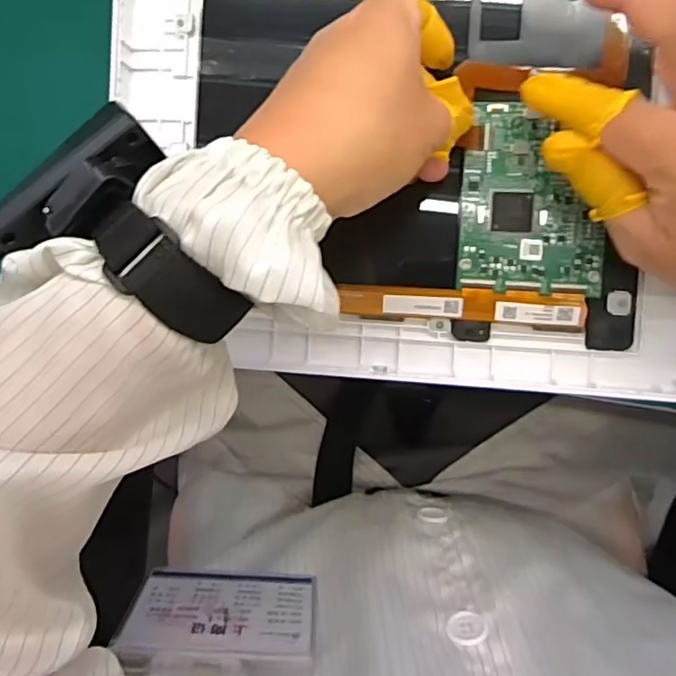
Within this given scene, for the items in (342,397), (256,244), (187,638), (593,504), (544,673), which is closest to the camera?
(256,244)

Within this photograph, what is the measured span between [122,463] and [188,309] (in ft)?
0.182

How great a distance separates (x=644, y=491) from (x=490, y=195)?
36.0cm

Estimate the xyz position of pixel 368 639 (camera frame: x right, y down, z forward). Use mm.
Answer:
(15, 143, 295)

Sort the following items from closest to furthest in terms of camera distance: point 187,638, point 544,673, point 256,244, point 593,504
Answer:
1. point 256,244
2. point 544,673
3. point 187,638
4. point 593,504

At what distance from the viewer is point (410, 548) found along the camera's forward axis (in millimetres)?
356

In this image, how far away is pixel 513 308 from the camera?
0.301 metres

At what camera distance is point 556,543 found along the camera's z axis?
0.379 m

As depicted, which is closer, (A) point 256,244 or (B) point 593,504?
(A) point 256,244

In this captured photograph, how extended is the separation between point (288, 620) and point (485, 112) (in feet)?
0.918

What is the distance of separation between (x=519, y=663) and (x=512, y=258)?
0.609 feet

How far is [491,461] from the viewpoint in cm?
50.2

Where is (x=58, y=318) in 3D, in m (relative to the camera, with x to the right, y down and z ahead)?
(-0.091, -0.007, 0.193)

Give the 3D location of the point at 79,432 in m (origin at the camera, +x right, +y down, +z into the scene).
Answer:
(-0.084, 0.030, 0.197)

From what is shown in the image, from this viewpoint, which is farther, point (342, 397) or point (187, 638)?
point (342, 397)

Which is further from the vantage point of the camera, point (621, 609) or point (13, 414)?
point (621, 609)

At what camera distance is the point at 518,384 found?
307mm

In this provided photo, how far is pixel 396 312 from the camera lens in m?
0.310

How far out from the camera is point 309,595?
13.53 inches

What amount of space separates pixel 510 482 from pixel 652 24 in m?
0.362

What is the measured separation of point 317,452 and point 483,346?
0.247 meters

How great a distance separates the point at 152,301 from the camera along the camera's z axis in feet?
0.637

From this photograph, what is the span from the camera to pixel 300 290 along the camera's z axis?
0.624 ft
